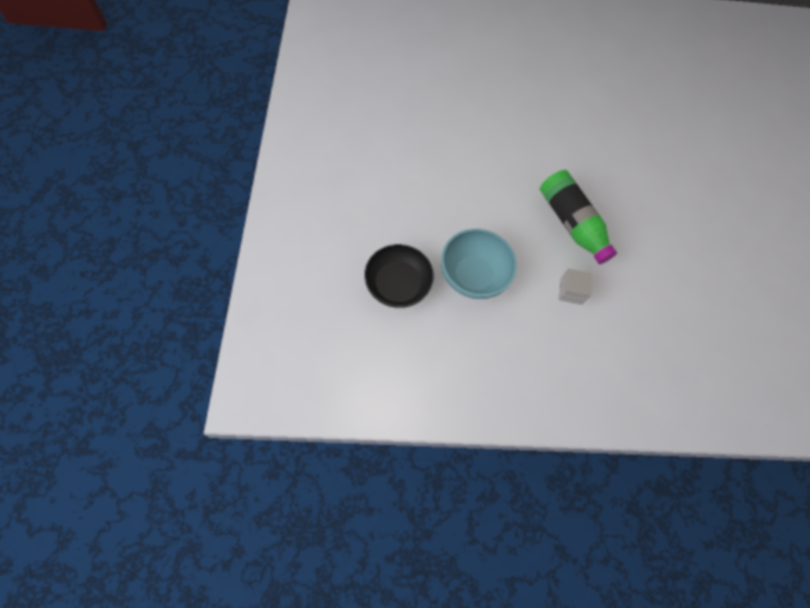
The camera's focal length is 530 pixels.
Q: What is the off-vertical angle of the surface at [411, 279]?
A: 89°
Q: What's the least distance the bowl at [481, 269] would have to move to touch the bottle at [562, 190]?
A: 4.0 inches
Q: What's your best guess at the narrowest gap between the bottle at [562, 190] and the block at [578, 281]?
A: 1.1 inches
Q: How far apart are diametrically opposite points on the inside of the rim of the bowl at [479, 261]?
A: 3.8 inches
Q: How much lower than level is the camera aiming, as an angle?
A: 67°
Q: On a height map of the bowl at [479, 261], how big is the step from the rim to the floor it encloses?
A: 1.4 inches
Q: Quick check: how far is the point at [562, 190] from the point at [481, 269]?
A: 6.6 inches
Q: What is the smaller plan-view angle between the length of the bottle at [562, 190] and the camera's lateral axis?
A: 65°
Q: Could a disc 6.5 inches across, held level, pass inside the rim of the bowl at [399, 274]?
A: no
